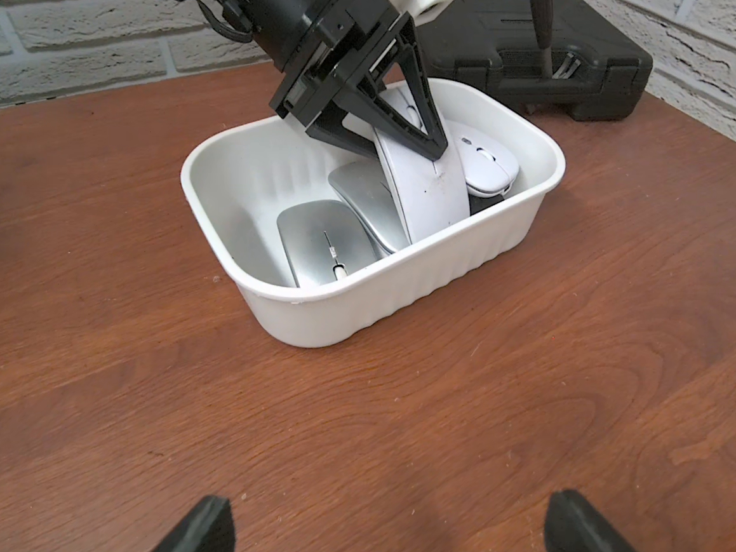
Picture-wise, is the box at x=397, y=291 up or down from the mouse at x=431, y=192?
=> down
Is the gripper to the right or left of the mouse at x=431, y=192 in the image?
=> left
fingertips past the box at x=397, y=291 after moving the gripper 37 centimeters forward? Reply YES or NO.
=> YES
